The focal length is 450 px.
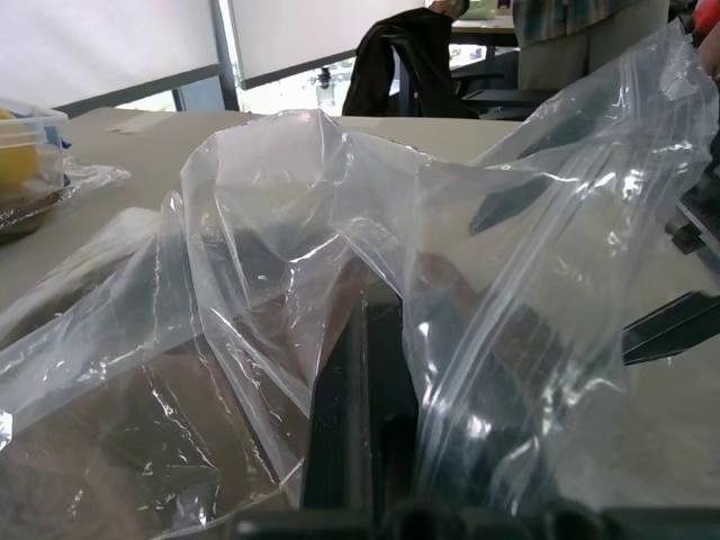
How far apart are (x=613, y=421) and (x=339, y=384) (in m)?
0.120

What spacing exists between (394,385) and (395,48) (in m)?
1.134

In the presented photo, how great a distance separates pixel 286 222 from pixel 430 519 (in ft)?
0.314

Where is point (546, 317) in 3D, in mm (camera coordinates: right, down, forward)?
(38, 10, 91)

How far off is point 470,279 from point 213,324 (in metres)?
0.071

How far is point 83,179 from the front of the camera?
1.458 feet

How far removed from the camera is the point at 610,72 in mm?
118

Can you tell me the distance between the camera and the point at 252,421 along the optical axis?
10.7cm

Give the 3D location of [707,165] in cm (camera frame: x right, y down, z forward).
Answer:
(8.8, -2.7, 11.0)

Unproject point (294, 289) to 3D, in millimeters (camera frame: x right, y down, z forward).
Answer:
(-17, 5, 117)

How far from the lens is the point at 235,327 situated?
11.8cm

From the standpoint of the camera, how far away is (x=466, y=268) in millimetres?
88

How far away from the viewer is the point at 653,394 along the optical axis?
0.163 meters

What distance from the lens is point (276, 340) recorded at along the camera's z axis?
4.47 inches

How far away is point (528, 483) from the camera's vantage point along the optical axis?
62 millimetres

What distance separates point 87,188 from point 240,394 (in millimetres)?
427

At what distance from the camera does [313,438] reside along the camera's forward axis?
2.47 inches

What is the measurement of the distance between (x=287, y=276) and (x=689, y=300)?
0.363 ft
